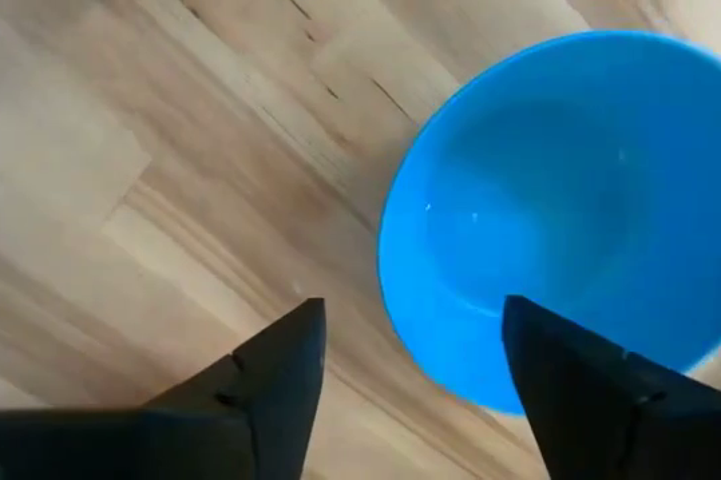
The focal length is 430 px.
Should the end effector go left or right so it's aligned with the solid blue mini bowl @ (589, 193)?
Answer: right
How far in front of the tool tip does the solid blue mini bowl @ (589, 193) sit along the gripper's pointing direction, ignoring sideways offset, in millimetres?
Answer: 69
